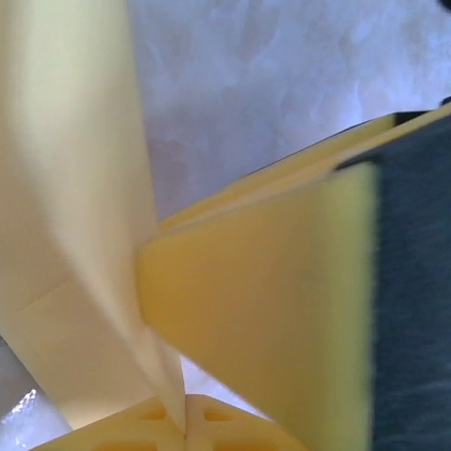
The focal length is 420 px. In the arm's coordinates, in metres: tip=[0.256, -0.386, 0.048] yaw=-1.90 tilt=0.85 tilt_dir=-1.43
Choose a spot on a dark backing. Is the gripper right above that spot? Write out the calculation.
Dark backing: pixel (447, 311)
Where the gripper would land: (104, 376)
Error right in the image ≈ -0.026 m, after correcting for the viewing angle (in raw pixels, the point is right of the landing spot)
Error up in the image ≈ 0.036 m
Image right, in the arm's axes = (cos(yaw), sin(yaw)) = (cos(-1.90), sin(-1.90)) = (-0.323, -0.946)
Image up, in the arm's axes = (-sin(yaw), cos(yaw)) = (0.946, -0.323)
Move = error right × image right + error up × image up = -0.026 × (-0.323, -0.946) + 0.036 × (0.946, -0.323) = (0.042, 0.013) m
Target = tip + move = (0.256, -0.386) + (0.042, 0.013) = (0.298, -0.373) m
Length of the move = √(0.042² + 0.013²) = 0.044 m
Lined up (within 0.02 m)? 0.044 ≥ 0.02, so no
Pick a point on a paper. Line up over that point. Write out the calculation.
Paper: pixel (61, 161)
Where the gripper would land: (104, 376)
Error right in the image ≈ -0.011 m
Error up in the image ≈ 0.057 m
Image right, in the arm's axes = (cos(yaw), sin(yaw)) = (cos(-1.90), sin(-1.90)) = (-0.323, -0.946)
Image up, in the arm's axes = (-sin(yaw), cos(yaw)) = (0.946, -0.323)
Move = error right × image right + error up × image up = -0.011 × (-0.323, -0.946) + 0.057 × (0.946, -0.323) = (0.057, -0.008) m
Target = tip + move = (0.256, -0.386) + (0.057, -0.008) = (0.313, -0.394) m
Length of the move = √(0.057² + (-0.008)²) = 0.058 m
Lined up before the move (within 0.02 m)? 0.058 ≥ 0.02, so no
